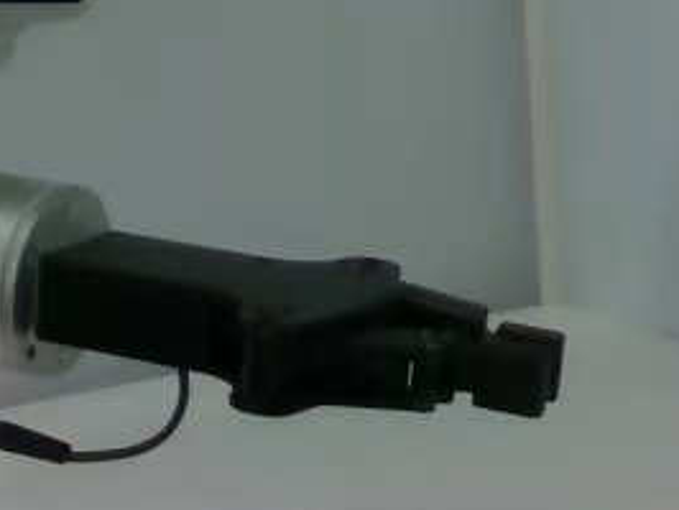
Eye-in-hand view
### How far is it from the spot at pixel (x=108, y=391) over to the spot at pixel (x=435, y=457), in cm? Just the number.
21.9

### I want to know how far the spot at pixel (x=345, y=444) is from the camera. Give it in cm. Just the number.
73.4

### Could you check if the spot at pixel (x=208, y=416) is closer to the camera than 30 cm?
no

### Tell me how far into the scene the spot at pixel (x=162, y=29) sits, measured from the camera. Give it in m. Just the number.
0.807

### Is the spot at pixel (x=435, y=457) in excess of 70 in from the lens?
no

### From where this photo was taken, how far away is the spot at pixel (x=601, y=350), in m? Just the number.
0.852

